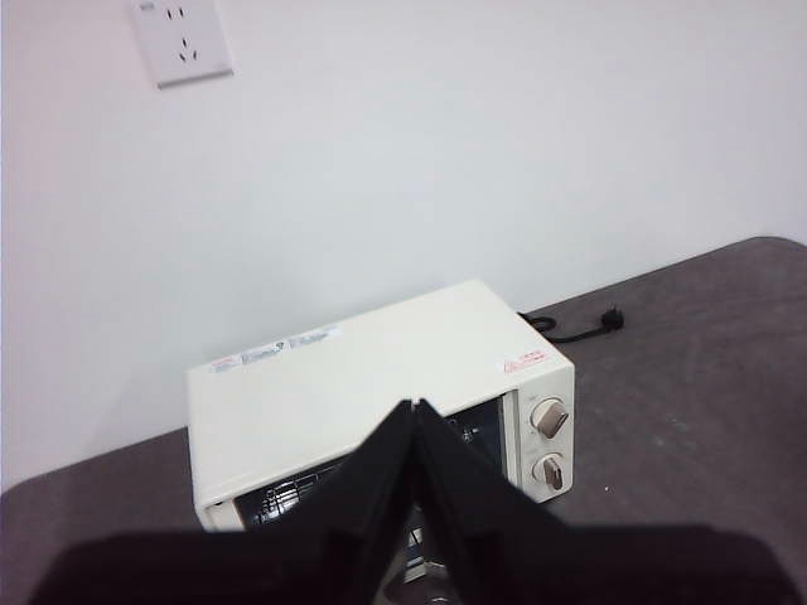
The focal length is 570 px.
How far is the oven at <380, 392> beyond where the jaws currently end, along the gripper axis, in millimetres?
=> 377
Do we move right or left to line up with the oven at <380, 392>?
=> left
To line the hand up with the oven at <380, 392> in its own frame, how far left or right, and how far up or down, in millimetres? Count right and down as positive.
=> [-33, 200]
